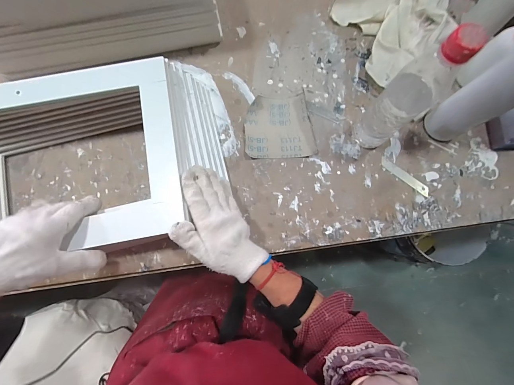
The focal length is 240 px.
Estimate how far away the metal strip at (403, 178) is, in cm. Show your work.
Endpoints: (381, 160), (428, 193)
True span ≈ 10.5 cm
Span in pixels = sqrt((428 - 381)^2 + (193 - 160)^2) = 57 px
Distance = focal length * true span / span in pixels = 240 * 10.5 / 57 = 44.2 cm
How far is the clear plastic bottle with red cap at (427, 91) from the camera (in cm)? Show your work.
Endpoints: (355, 140), (484, 30)
True span ≈ 23.9 cm
Span in pixels = sqrt((484 - 355)^2 + (140 - 30)^2) = 170 px
Distance = focal length * true span / span in pixels = 240 * 23.9 / 170 = 33.7 cm
